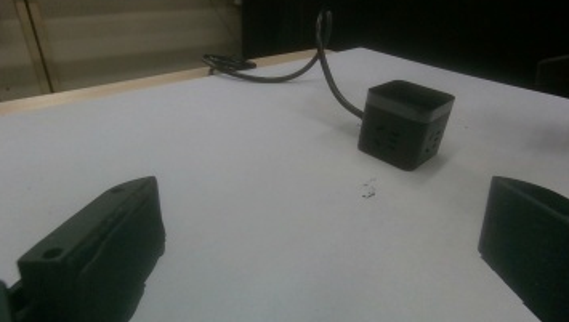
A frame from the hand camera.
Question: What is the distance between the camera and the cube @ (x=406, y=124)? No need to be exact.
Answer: 28 cm.

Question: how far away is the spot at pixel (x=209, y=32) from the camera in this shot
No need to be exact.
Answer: 156 cm.

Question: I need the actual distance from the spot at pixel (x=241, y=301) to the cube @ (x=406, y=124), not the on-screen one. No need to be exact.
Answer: 19 cm.

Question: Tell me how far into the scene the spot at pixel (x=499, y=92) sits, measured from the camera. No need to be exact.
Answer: 52 cm.

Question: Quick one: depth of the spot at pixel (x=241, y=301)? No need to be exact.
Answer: 18 cm.

